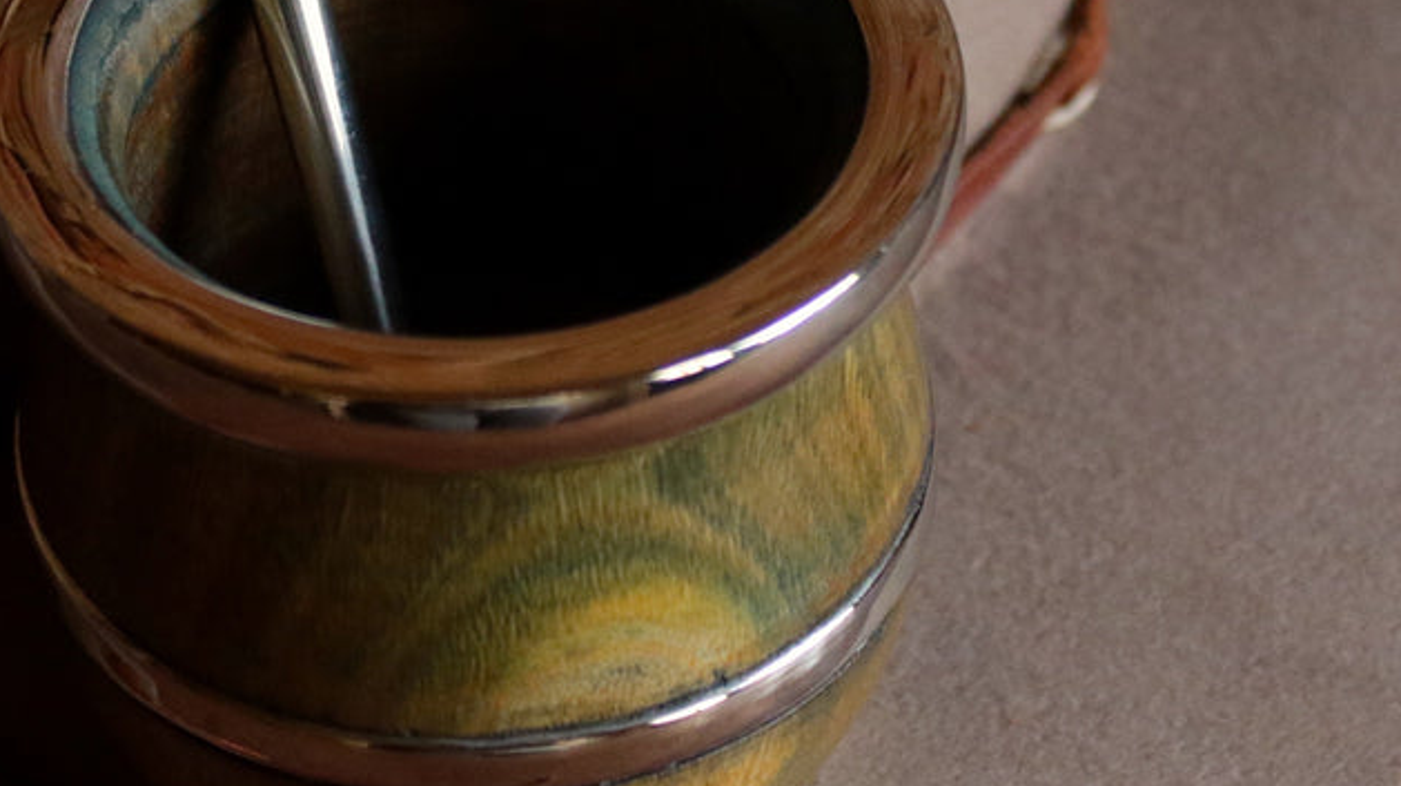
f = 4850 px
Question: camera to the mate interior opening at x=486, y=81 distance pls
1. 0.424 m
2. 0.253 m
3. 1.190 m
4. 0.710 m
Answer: 1.

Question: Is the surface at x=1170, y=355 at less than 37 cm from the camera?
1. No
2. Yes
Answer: 1.

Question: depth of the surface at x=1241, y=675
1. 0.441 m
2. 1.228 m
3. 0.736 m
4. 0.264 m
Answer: 1.

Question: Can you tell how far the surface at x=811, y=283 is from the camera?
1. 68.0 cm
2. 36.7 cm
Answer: 2.

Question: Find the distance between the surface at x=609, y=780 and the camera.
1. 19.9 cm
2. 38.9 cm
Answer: 2.

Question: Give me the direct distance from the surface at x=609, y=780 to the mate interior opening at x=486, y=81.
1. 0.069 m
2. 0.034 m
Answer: 1.

